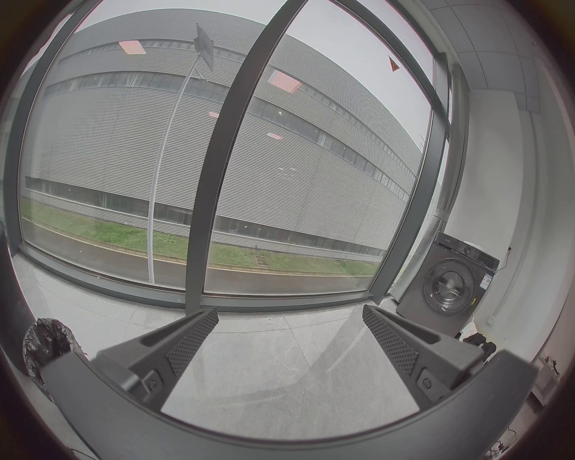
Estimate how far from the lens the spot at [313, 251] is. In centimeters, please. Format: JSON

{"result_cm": 84.0}

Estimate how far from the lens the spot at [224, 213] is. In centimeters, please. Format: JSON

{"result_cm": 60.0}

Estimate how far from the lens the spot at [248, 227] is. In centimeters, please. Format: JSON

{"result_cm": 66.1}

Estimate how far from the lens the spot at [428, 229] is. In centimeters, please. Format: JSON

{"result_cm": 108.6}

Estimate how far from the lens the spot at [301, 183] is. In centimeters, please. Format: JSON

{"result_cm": 66.9}

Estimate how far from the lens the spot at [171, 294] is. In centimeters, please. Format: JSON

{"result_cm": 60.5}

